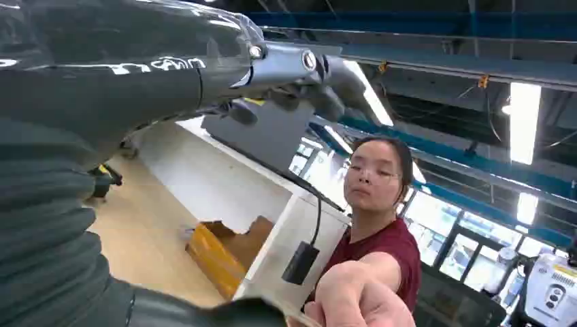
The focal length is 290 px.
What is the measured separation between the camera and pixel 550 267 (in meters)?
1.46

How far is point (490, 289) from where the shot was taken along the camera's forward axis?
1.63m

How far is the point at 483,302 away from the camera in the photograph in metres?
0.78

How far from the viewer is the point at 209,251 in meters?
0.57

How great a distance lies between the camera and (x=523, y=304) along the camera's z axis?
4.769 ft

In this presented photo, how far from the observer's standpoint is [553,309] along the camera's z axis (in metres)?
1.37

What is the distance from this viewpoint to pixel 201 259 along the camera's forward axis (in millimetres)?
576

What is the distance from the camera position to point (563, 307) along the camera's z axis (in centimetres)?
135.5
